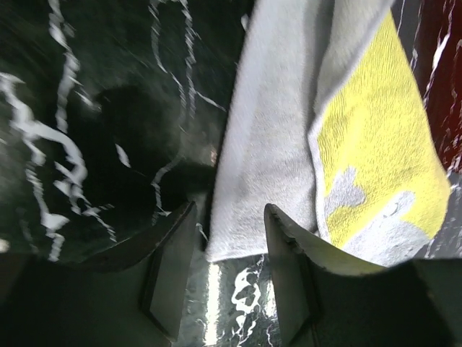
> Horizontal alignment with the towel seen at [345, 159] requires moving which way, left or right? Answer in a sentence.
Aligning the TCP with the towel seen at [345, 159] requires a shift to the right.
> How far ahead of the fingertips is the towel seen at [345, 159], measured along the gripper's pointing direction? Answer in a sentence.
Only counting the approach direction, the towel seen at [345, 159] is forward of the fingertip plane by 0.052 meters.
